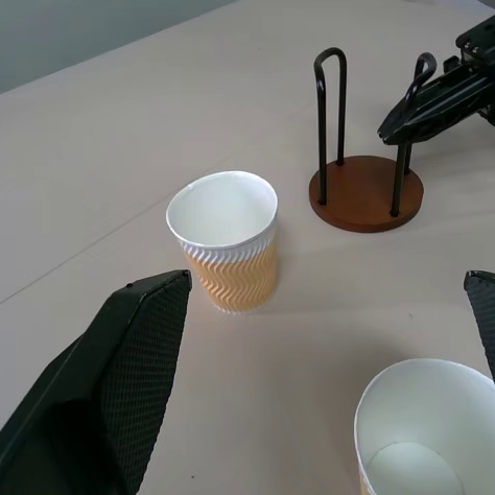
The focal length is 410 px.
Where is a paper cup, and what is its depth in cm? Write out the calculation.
Location: (221, 218)
Edges: (205, 178), (269, 296)
Size in the image = √((269 − 205)² + (296 − 178)²) = 134 px
True size ≈ 9.6 cm
Depth = focal length × true size ÷ size in the image = 410 × 9.6 ÷ 134 = 29.4 cm
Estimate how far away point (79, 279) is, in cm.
36.2
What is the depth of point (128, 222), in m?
0.403
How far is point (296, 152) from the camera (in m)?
0.444
